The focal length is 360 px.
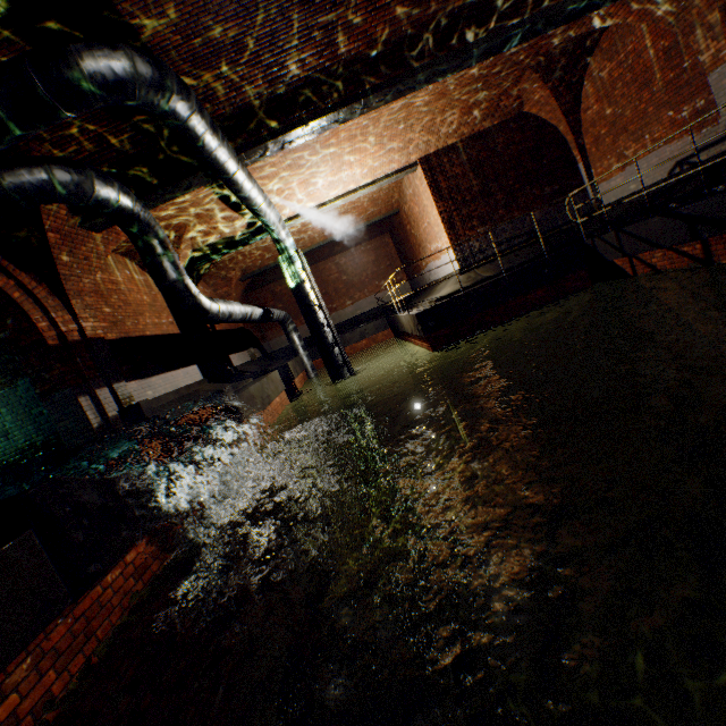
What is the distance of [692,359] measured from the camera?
323 inches

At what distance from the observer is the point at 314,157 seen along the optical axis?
31.0 feet

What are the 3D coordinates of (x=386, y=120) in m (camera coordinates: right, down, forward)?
(0.58, -6.09, 9.12)

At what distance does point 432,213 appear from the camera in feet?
41.1

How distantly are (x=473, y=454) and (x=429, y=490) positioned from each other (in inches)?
67.8

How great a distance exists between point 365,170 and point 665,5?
7.29m

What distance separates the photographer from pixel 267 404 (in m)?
9.70

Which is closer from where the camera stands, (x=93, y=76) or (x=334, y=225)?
(x=93, y=76)

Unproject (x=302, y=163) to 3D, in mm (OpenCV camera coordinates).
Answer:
(-1591, -5219, 9516)

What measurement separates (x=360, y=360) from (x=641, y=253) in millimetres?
13869

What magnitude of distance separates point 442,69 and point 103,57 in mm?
5886

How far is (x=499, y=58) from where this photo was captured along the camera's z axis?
826 centimetres

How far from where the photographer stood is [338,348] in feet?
40.1

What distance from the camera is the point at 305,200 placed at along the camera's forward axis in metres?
11.5

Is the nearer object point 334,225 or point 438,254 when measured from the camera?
point 438,254

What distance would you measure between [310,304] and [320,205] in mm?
3248

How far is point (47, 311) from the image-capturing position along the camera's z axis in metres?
6.87

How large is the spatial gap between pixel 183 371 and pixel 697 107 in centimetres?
1448

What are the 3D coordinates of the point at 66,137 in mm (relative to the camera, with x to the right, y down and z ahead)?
(-4504, -3419, 5512)

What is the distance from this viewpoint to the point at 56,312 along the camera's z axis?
699 cm

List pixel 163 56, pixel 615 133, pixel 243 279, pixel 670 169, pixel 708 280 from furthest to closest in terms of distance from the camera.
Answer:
pixel 243 279, pixel 615 133, pixel 670 169, pixel 708 280, pixel 163 56

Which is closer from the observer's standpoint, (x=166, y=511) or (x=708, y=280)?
(x=166, y=511)

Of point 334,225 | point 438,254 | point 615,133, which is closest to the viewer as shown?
point 615,133
